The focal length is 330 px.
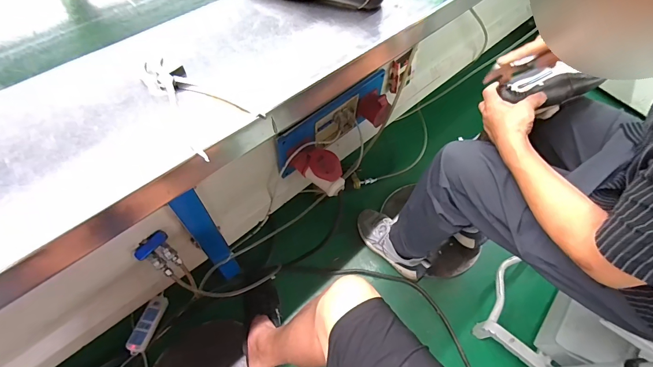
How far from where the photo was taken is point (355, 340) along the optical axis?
1.546 ft

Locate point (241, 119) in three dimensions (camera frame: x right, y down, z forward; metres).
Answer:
(-0.105, -0.079, 0.414)

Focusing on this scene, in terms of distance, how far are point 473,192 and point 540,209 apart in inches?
5.63

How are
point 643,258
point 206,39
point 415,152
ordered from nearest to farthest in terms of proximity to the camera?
point 643,258, point 206,39, point 415,152

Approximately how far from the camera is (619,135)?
2.066 ft

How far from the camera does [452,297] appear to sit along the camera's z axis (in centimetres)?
103.6

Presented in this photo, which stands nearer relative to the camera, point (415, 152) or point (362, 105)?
point (362, 105)

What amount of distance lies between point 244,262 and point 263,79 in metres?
0.731

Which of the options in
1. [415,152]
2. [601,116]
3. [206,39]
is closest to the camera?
[206,39]

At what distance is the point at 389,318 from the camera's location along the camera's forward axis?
1.624ft

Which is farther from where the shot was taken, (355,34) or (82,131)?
(355,34)

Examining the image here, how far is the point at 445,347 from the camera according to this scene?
0.924 meters

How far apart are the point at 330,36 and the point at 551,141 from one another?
0.516 m

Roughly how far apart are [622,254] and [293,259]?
821 mm

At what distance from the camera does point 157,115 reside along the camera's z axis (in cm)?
41.1

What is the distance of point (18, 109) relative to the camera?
1.339ft

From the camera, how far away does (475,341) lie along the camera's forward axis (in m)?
0.944

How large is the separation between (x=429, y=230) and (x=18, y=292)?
774mm

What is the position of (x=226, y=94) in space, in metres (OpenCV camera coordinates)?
(-0.131, -0.117, 0.437)

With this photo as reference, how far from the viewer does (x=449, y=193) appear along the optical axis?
67.5cm

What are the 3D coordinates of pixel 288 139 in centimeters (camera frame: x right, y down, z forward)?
(-8.7, -10.2, 76.6)

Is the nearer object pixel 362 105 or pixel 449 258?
pixel 362 105

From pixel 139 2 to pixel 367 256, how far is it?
0.887m
